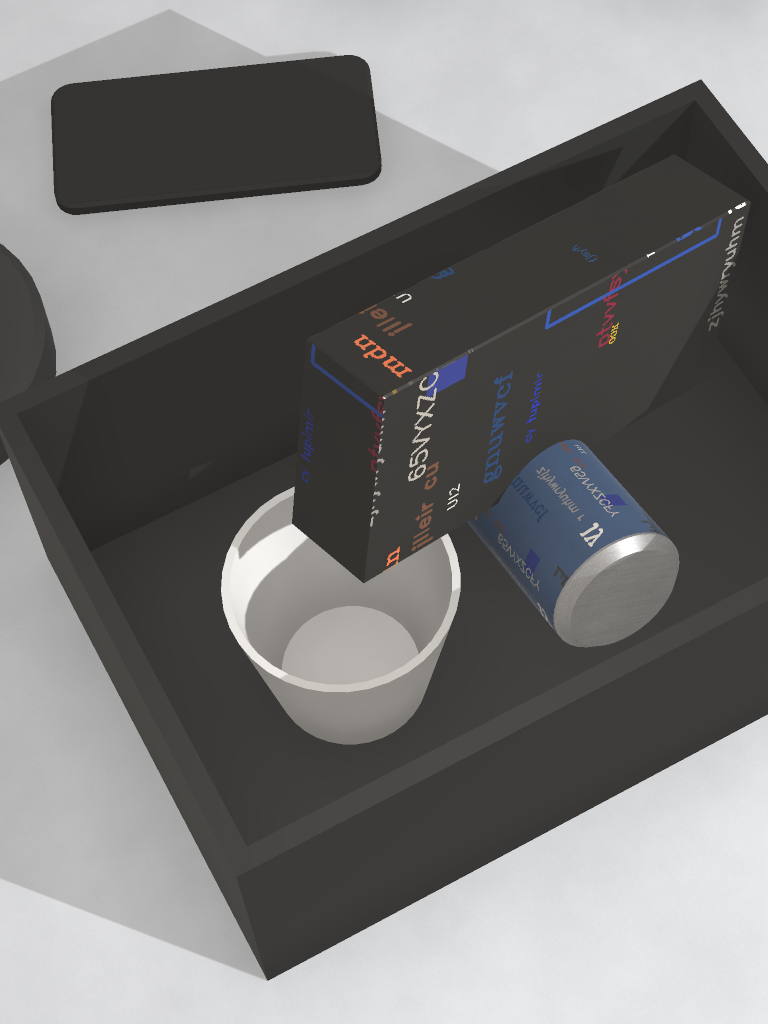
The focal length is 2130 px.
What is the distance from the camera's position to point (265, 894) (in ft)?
2.32

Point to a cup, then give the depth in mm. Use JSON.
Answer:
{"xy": [337, 626], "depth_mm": 844}

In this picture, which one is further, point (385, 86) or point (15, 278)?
point (385, 86)

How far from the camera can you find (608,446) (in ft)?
2.90

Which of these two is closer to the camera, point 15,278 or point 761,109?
point 15,278

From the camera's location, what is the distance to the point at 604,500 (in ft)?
2.51

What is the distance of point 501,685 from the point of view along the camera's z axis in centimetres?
83.4

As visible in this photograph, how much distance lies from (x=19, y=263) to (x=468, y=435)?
25.7 cm

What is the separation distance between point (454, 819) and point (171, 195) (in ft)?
1.12

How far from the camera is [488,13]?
998 mm

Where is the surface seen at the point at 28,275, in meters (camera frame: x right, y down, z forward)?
(-0.150, -0.100, 0.898)

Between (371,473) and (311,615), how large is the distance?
14.5 centimetres

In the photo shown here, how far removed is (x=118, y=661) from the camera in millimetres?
741

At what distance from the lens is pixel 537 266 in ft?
2.45

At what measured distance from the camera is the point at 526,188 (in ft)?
2.66

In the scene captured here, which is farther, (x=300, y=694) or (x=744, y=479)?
(x=744, y=479)

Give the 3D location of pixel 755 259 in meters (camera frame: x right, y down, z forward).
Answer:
(0.145, -0.099, 0.834)

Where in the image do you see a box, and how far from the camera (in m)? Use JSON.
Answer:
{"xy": [510, 362], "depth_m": 0.731}

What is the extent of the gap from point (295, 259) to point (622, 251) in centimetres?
21.8
